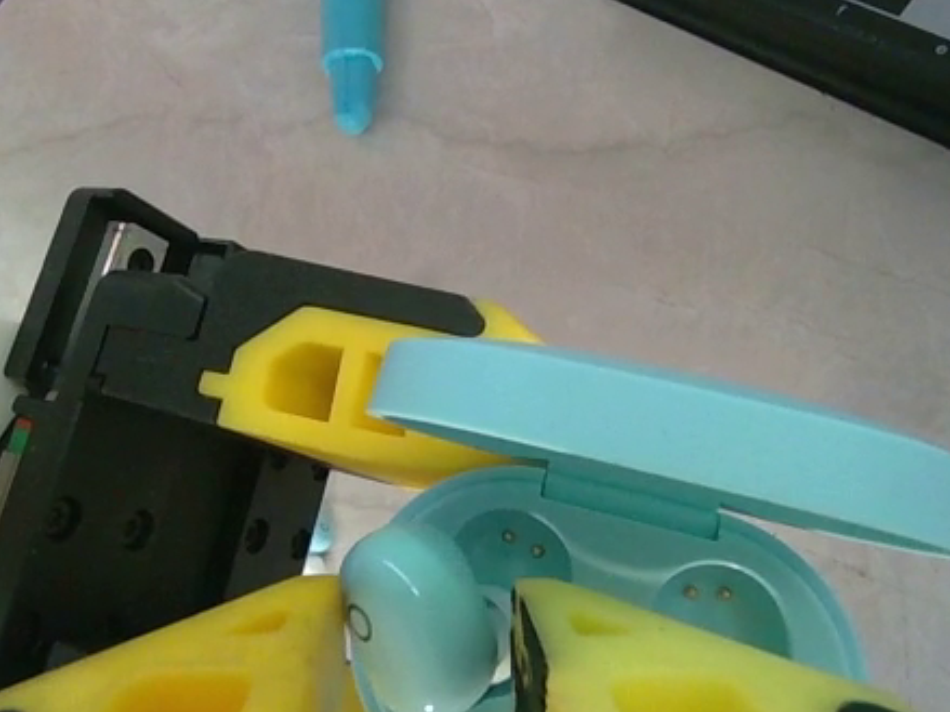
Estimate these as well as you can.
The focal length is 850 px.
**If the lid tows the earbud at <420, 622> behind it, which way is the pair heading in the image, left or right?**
Right

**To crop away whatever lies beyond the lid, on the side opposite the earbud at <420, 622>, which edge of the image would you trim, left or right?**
Right

